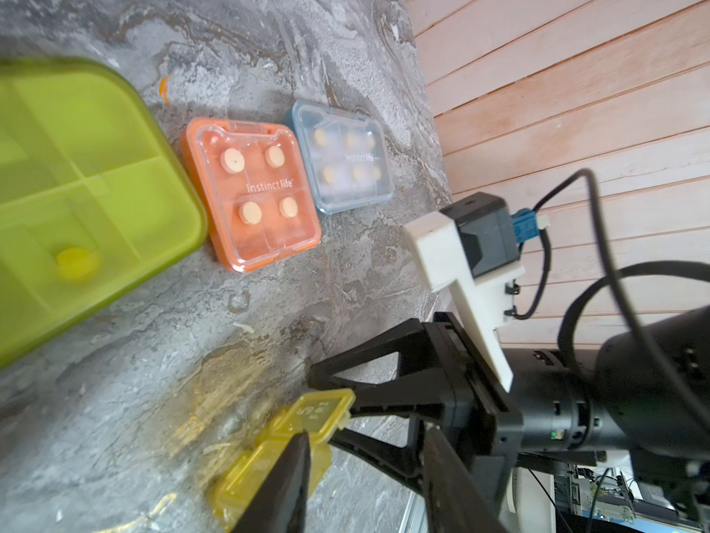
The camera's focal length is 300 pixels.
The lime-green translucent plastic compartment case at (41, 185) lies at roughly 91 mm from the camera.
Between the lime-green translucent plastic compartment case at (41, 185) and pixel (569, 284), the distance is 700 mm.
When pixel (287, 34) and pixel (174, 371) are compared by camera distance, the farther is pixel (287, 34).
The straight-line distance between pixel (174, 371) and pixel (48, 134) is 91 mm.
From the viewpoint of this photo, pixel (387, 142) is 320 mm away.
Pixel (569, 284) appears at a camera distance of 566 mm.
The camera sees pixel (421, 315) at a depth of 348 mm.
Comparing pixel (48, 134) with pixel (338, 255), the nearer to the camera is pixel (48, 134).
